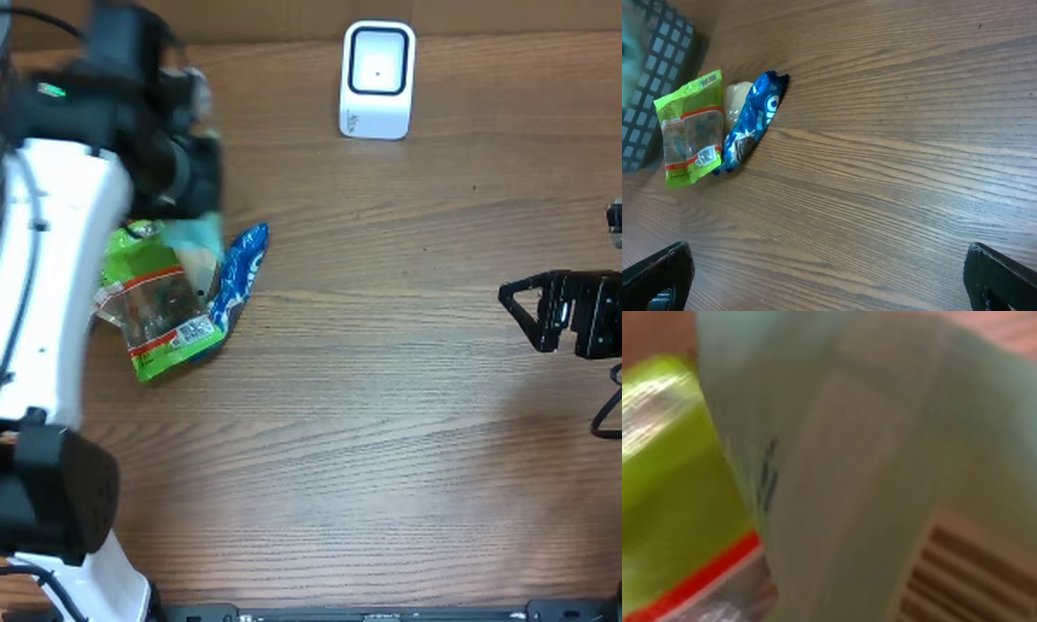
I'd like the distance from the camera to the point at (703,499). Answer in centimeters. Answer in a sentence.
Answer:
The point at (703,499) sits about 23.8 cm away.
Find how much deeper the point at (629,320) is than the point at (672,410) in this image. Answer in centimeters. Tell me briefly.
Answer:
About 4.8 cm.
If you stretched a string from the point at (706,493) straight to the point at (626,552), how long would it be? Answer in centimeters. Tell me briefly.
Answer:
Just about 3.7 cm.
